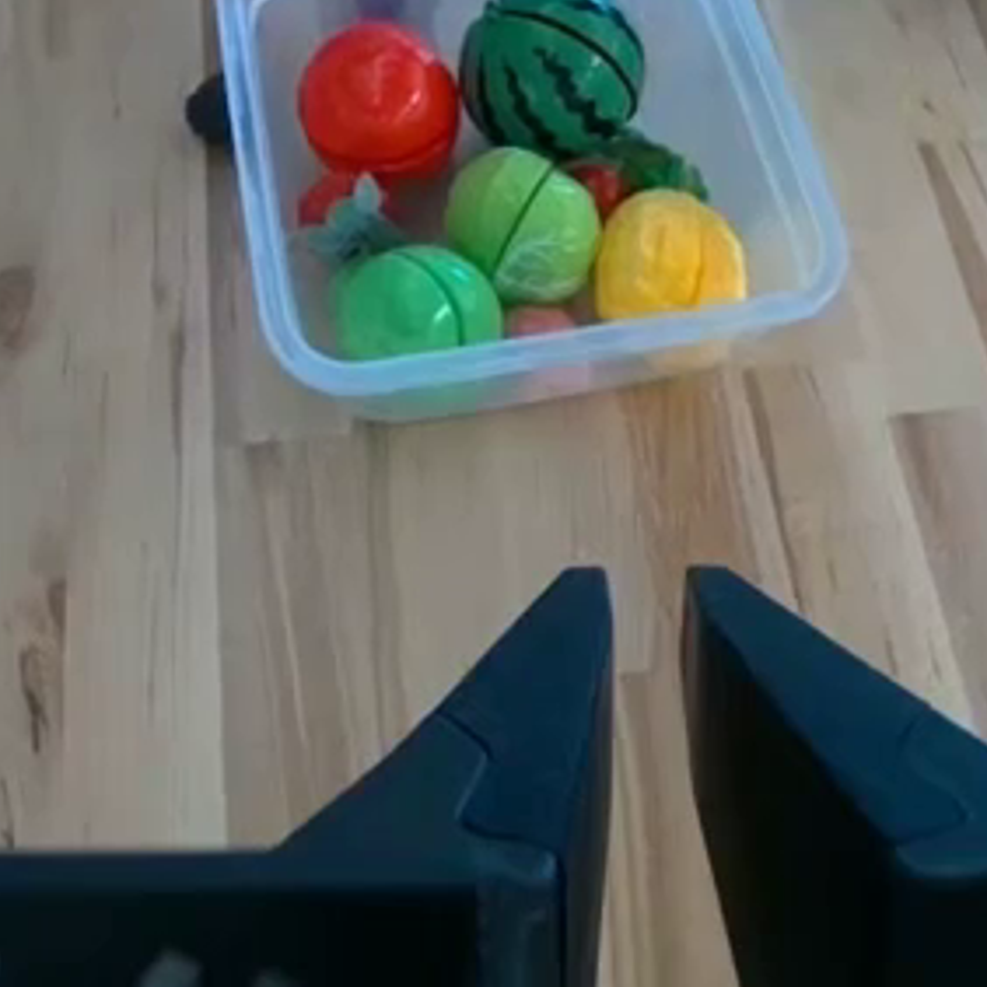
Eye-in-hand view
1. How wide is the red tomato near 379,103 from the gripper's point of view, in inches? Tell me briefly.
Approximately 2 in.
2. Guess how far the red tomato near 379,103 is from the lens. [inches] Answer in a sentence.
I'd estimate 16 in.
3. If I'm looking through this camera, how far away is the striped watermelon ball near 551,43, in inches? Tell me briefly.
15 in or so.
